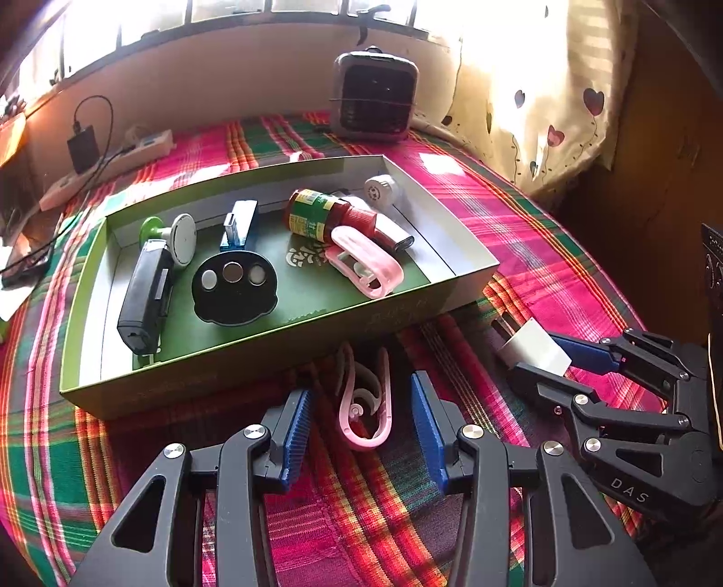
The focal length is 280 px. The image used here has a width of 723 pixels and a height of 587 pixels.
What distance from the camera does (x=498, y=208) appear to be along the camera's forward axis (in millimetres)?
275

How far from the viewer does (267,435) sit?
0.076 metres

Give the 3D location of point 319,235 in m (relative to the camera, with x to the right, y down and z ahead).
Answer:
(-0.026, -0.046, 0.174)

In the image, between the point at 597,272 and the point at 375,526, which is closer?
the point at 375,526

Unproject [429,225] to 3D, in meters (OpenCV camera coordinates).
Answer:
(0.051, -0.061, 0.200)

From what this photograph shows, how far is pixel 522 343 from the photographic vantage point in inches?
5.37

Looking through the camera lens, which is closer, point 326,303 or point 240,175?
point 326,303

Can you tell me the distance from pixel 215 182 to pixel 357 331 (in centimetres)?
15.6

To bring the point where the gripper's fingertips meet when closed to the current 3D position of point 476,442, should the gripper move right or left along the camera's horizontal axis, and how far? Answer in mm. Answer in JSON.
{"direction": "right", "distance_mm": 35}

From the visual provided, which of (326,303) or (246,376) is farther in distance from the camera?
(326,303)

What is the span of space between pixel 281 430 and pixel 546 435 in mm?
143

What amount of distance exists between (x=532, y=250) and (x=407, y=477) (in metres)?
0.236

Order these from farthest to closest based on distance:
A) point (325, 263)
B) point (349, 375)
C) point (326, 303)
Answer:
point (325, 263) > point (326, 303) > point (349, 375)

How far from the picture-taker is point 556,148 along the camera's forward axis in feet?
1.336

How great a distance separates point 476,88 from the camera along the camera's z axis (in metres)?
0.415

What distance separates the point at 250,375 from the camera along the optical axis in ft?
0.384

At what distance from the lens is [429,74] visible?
0.427 metres

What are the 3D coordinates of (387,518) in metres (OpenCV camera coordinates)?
(0.011, 0.090, 0.093)

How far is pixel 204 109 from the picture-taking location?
344 mm

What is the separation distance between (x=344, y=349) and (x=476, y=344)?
0.080 m

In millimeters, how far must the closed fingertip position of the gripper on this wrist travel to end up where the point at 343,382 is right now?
8

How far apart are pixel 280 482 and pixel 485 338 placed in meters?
0.142

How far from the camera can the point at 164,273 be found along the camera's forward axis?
0.427 ft

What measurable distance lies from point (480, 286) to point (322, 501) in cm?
14.6

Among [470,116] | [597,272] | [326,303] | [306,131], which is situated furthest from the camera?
[470,116]

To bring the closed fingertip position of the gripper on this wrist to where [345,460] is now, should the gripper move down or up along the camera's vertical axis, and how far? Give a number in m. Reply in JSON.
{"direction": "down", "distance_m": 0.032}

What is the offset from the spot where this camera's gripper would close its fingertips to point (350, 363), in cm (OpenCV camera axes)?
(-0.5, -0.8, 0.1)
